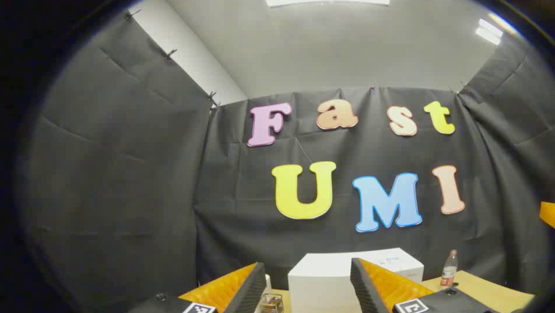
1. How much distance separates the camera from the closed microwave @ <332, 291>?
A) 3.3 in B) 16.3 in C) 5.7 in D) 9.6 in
B
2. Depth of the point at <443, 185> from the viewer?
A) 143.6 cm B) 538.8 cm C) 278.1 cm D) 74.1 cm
D
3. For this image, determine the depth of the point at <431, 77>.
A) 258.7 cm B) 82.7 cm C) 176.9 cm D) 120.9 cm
C
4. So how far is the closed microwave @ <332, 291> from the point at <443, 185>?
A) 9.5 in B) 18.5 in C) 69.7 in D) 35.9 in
D
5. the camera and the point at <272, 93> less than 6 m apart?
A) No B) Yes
B
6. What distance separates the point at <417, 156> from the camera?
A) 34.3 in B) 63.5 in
A
